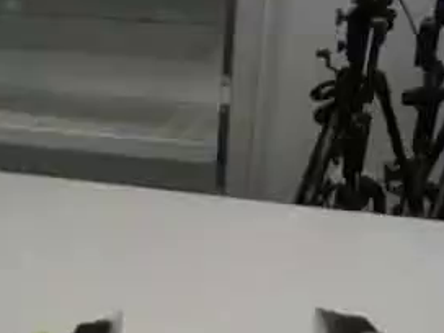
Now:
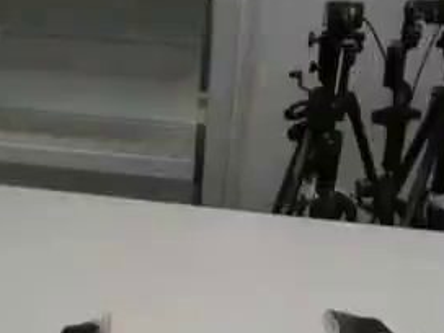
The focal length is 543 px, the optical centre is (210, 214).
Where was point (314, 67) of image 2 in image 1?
[342, 46]
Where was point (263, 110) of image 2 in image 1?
[289, 89]
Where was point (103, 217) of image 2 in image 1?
[121, 207]
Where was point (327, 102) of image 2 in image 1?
[355, 83]
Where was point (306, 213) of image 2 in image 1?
[331, 198]
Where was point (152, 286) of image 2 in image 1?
[167, 282]
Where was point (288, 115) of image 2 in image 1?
[314, 95]
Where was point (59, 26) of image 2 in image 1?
[81, 6]
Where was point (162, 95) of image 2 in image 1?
[185, 76]
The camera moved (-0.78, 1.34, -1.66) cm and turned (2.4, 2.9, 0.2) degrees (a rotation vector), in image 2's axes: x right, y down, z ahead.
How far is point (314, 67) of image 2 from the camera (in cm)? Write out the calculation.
In image 1: (342, 46)
Lens distortion: small
Without the rotation = (342, 46) rotated by (-2.4, -2.9, -0.2) degrees = (311, 72)
Parallax in y = 72 - 67 = 5 px, too small to triangulate
Depth by eye: about 118.7 cm
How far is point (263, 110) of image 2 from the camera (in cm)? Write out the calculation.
In image 1: (289, 89)
Lens distortion: small
Without the rotation = (289, 89) rotated by (-2.4, -2.9, -0.2) degrees = (260, 113)
Parallax in x = 260 - 263 = -3 px, too small to triangulate
Depth by eye: about 153.0 cm
